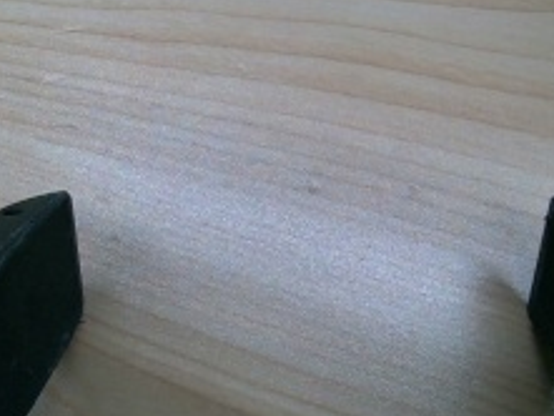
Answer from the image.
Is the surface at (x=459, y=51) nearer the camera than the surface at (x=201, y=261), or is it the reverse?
Of the surface at (x=459, y=51) and the surface at (x=201, y=261), the camera is closer to the surface at (x=201, y=261).

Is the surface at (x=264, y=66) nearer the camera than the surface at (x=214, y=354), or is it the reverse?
Of the surface at (x=264, y=66) and the surface at (x=214, y=354), the camera is closer to the surface at (x=214, y=354).

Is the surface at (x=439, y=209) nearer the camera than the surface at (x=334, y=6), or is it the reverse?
Of the surface at (x=439, y=209) and the surface at (x=334, y=6), the camera is closer to the surface at (x=439, y=209).

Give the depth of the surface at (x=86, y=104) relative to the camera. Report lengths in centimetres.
The depth of the surface at (x=86, y=104) is 11.9 cm.

